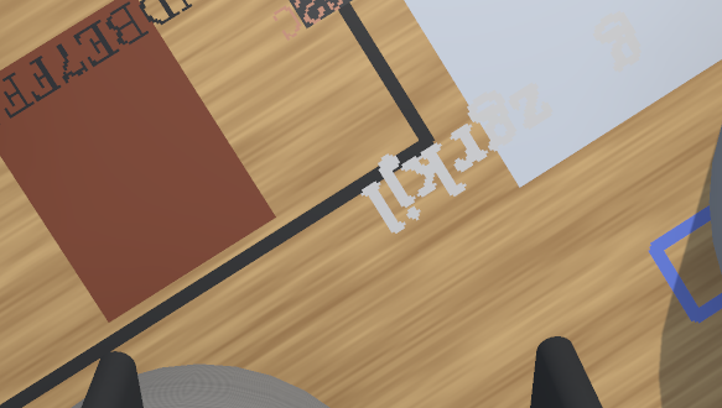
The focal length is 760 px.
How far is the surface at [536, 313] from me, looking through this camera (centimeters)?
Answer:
19.1
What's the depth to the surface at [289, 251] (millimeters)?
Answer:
184
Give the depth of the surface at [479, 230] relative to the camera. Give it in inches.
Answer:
7.4
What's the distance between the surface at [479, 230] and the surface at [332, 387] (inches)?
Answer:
2.1
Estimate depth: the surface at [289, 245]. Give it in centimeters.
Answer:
18.4
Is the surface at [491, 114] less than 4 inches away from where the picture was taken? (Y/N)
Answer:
N.
